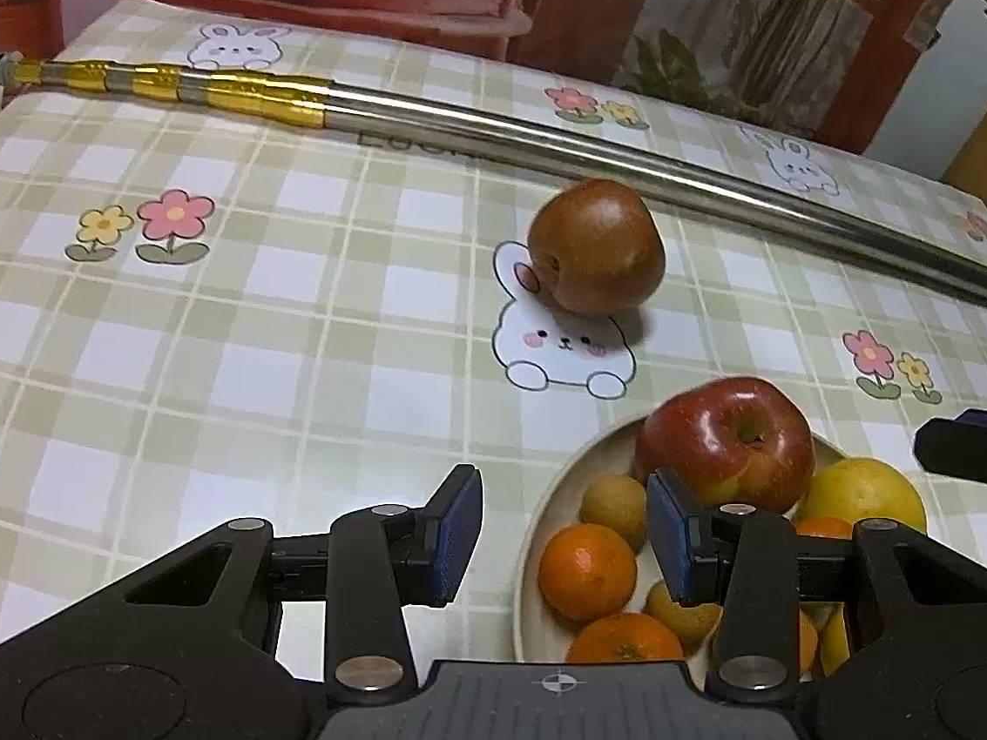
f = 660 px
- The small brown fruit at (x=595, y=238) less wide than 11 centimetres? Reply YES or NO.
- YES.
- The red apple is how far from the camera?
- Approximately 23.1 centimetres.
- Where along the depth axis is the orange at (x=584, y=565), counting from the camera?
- Approximately 20.9 centimetres.
